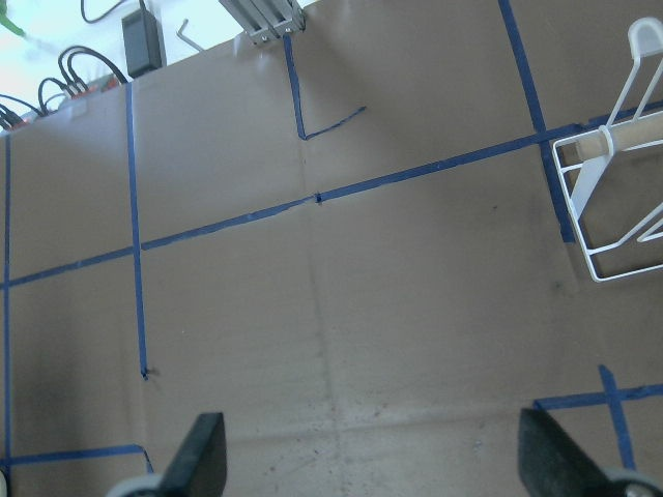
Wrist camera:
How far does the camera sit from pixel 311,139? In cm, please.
54.5 cm

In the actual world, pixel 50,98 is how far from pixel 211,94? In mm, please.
329 mm

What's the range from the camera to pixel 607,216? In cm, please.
42.5 cm

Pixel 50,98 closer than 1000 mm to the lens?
Yes

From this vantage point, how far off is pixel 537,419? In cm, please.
13.5 cm

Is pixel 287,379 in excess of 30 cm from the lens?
Yes

